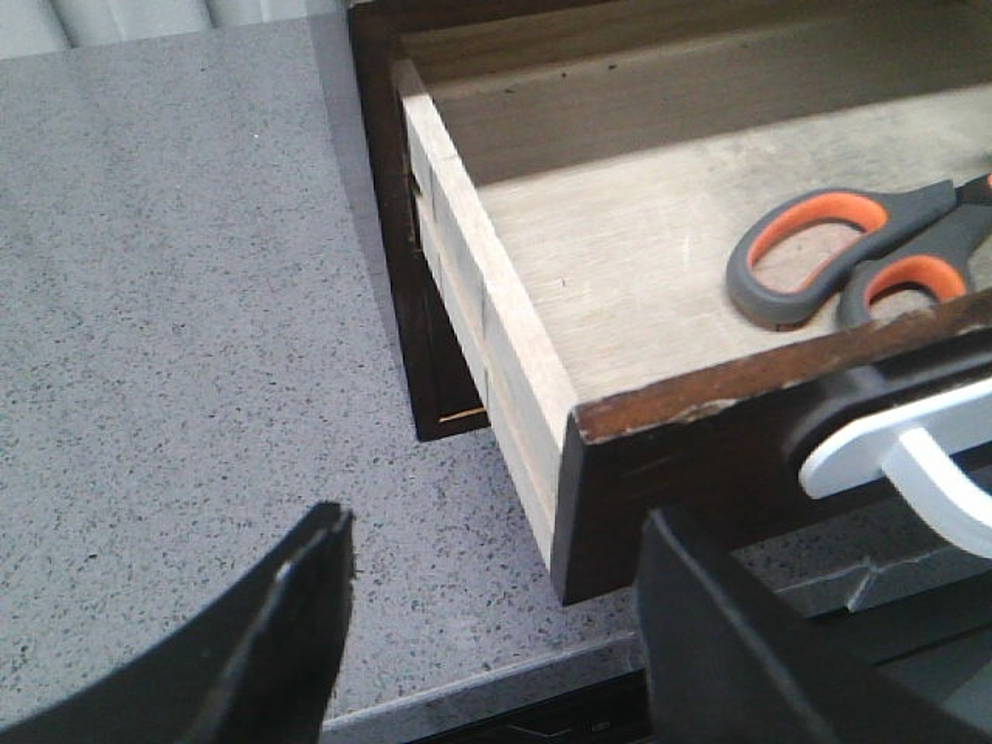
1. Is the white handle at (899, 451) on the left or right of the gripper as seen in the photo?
right
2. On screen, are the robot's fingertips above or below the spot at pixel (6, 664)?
above
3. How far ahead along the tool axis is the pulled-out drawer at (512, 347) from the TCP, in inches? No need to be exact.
3
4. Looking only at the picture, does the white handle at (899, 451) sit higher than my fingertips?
yes
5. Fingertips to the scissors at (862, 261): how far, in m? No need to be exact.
0.20
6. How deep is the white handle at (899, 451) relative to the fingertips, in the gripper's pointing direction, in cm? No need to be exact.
5
